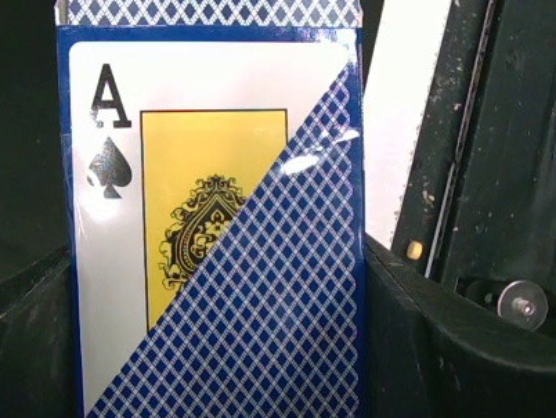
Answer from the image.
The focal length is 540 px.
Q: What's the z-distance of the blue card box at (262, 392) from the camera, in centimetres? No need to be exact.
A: 12
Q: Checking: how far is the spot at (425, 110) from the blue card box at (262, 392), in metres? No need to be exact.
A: 0.23
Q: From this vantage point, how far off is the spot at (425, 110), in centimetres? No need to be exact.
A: 31
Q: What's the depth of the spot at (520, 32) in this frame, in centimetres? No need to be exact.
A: 31
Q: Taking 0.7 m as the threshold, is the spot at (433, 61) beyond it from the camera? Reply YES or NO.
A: NO
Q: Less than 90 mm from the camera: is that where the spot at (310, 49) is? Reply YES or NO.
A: NO
